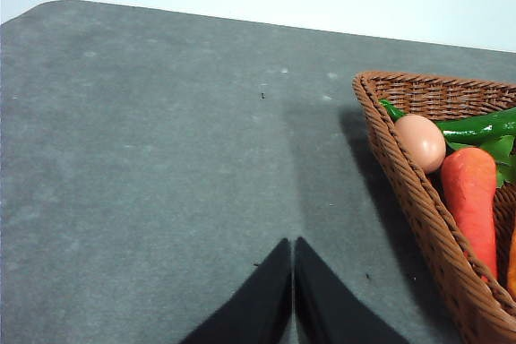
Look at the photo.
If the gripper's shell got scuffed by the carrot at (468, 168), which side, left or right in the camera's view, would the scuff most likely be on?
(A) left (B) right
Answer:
(B)
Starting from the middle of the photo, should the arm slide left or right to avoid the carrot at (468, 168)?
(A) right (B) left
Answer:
(B)
